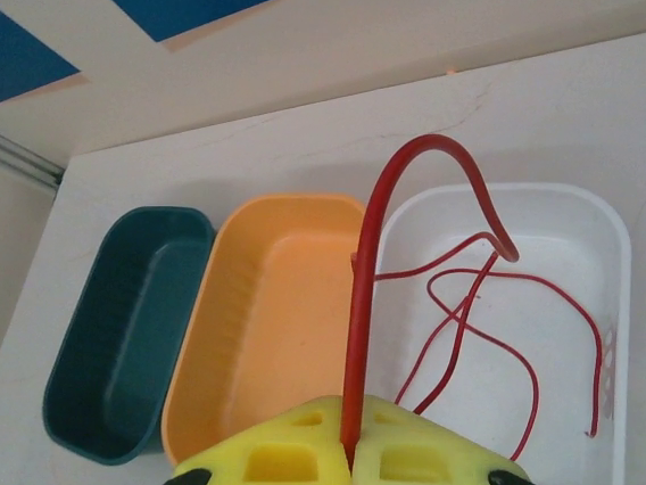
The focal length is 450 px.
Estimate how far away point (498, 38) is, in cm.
41.0
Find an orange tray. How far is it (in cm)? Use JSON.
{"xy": [263, 351], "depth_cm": 42.5}
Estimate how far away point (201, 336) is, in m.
0.401
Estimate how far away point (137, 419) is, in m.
0.465
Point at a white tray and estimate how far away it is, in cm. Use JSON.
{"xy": [571, 240], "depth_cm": 33.2}
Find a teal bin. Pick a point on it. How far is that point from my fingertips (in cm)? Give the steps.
Where the fingertips would meet: pixel (350, 420), depth: about 9.4 cm
Teal bin: pixel (107, 388), depth: about 49.1 cm
Ahead = object depth - fingertip depth = 49.1 - 9.4 = 39.7 cm
Right of the fingertips: about -26.3 cm
Down from the fingertips: about 10.8 cm
Total distance = sqrt(ahead^2 + right^2 + down^2) = sqrt(39.7^2 + (-26.3)^2 + 10.8^2) = 48.8 cm
